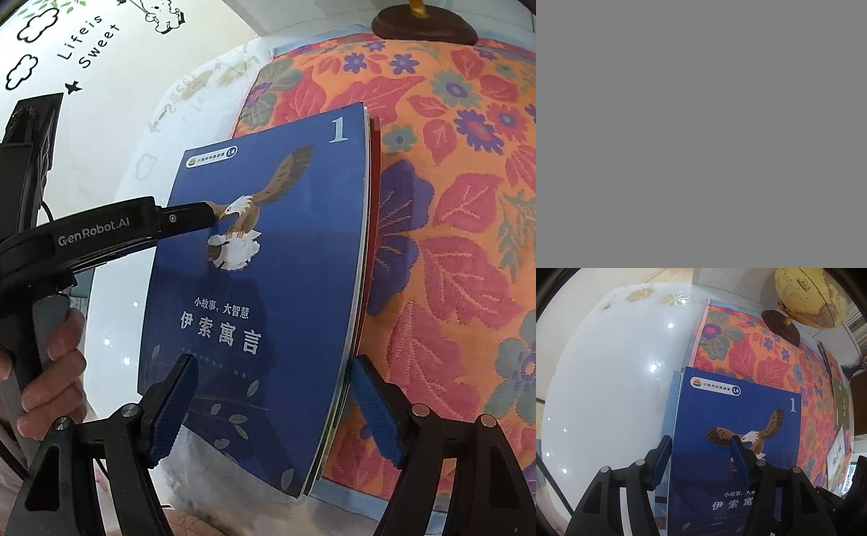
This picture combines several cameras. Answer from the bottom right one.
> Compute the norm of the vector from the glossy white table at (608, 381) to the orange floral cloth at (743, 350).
about 22.7 cm
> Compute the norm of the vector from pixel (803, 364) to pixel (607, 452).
about 42.4 cm
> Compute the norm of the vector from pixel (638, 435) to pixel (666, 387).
about 7.6 cm
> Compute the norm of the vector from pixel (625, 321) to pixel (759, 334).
about 27.7 cm
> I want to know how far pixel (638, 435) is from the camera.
about 15.3 cm
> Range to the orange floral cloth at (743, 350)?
about 19.1 cm
